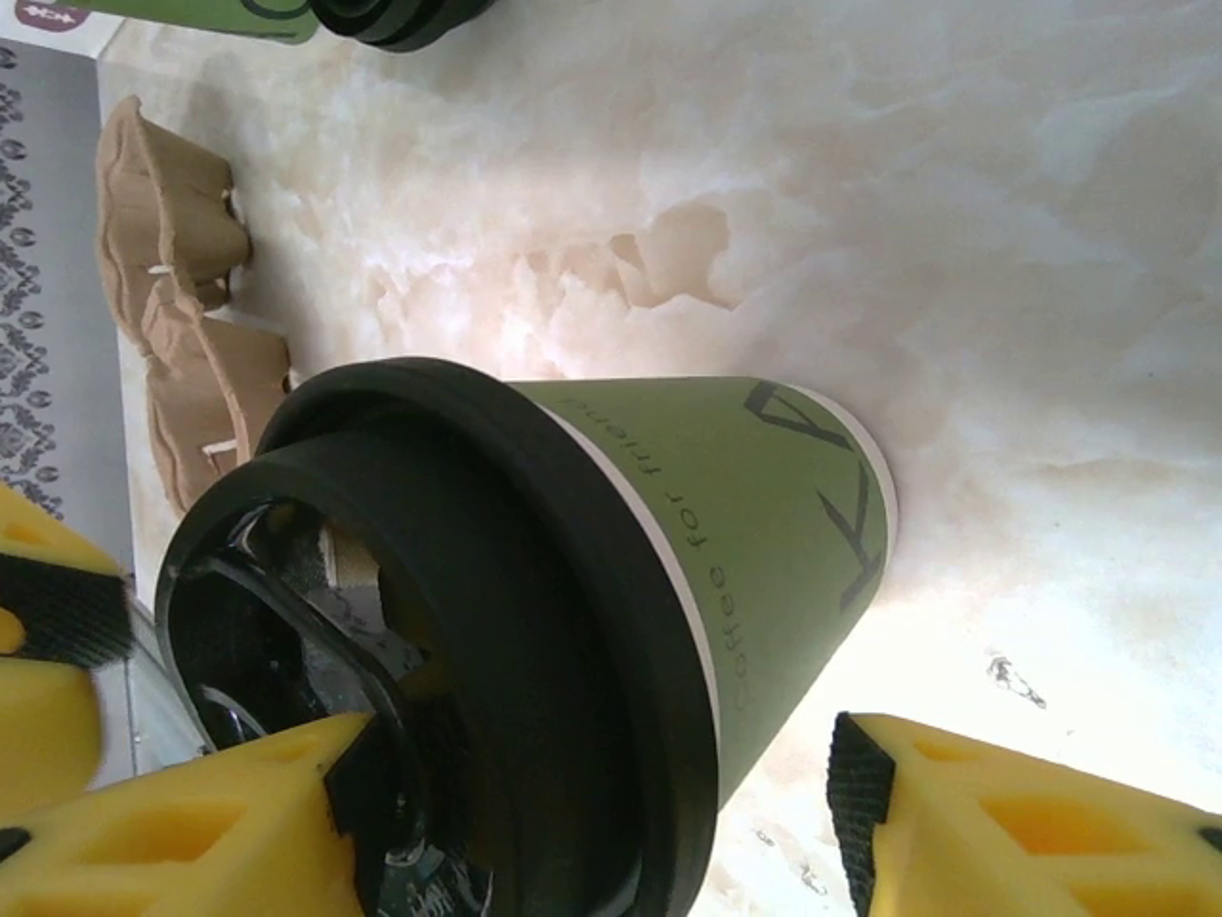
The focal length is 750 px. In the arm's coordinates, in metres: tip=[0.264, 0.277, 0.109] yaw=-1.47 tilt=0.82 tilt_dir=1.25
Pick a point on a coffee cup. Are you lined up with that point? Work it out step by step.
Coffee cup: at (764, 554)
Going straight down, the gripper lands at: (616, 750)
Error right in the picture ≈ 0.005 m
Error up in the picture ≈ 0.022 m
Picture right, in the arm's axes = (cos(yaw), sin(yaw)) = (cos(-1.47), sin(-1.47)) = (0.101, -0.995)
Picture up, in the arm's axes = (-sin(yaw), cos(yaw)) = (0.995, 0.101)
Move = error right × picture right + error up × picture up = 0.005 × (0.101, -0.995) + 0.022 × (0.995, 0.101) = (0.022, -0.003) m
Goal = tip + move = (0.264, 0.277) + (0.022, -0.003) = (0.286, 0.274) m
Distance to move = √(0.022² + (-0.003)²) = 0.022 m
Lined up (within 0.02 m)? 0.022 ≥ 0.02, so no
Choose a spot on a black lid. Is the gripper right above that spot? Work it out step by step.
Black lid: at (478, 633)
Going straight down, the gripper lands at: (616, 750)
Error right in the picture ≈ 0.002 m
Error up in the picture ≈ 0.022 m
Picture right, in the arm's axes = (cos(yaw), sin(yaw)) = (cos(-1.47), sin(-1.47)) = (0.101, -0.995)
Picture up, in the arm's axes = (-sin(yaw), cos(yaw)) = (0.995, 0.101)
Move = error right × picture right + error up × picture up = 0.002 × (0.101, -0.995) + 0.022 × (0.995, 0.101) = (0.022, 0.000) m
Goal = tip + move = (0.264, 0.277) + (0.022, 0.000) = (0.286, 0.277) m
Distance to move = √(0.022² + 0.000²) = 0.022 m
Lined up (within 0.02 m)? 0.022 ≥ 0.02, so no
